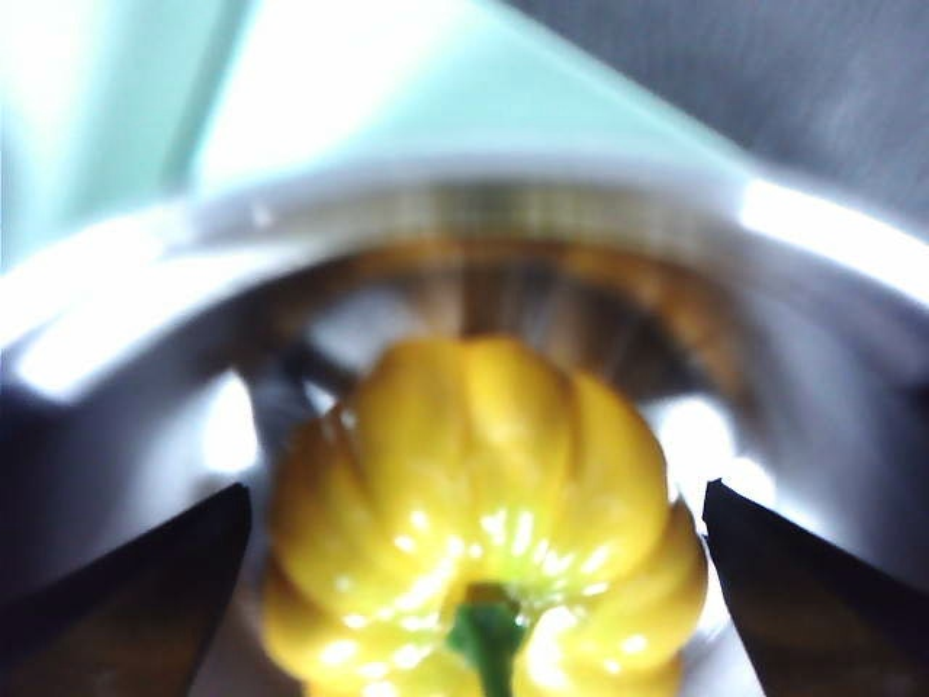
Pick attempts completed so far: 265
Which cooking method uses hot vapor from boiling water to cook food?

Steaming

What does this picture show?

A shiny yellow pumpkin-like item with a green stem sits in a reflective metal bowl, with dark gripper fingers on either side.

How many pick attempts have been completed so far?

265 pick attempts have been completed so far.

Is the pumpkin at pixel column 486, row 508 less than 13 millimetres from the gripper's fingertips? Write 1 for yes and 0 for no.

0

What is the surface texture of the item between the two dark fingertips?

Ribbed and glossy

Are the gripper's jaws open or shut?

Open

